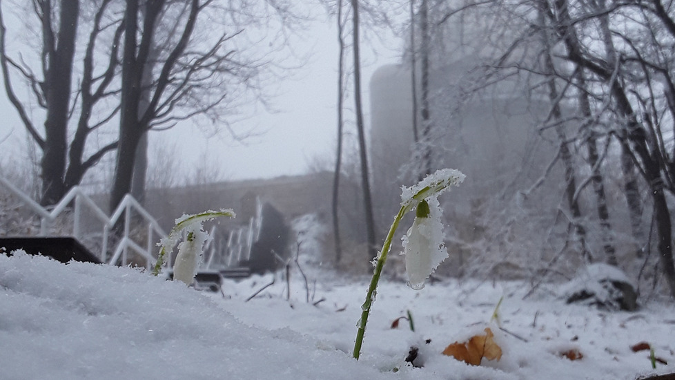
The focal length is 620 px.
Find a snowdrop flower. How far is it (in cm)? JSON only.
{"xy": [414, 240], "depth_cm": 17.0}
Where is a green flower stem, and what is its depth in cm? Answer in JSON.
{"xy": [375, 281], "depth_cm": 17.1}
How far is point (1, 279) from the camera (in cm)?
15.3
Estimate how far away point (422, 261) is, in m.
0.170
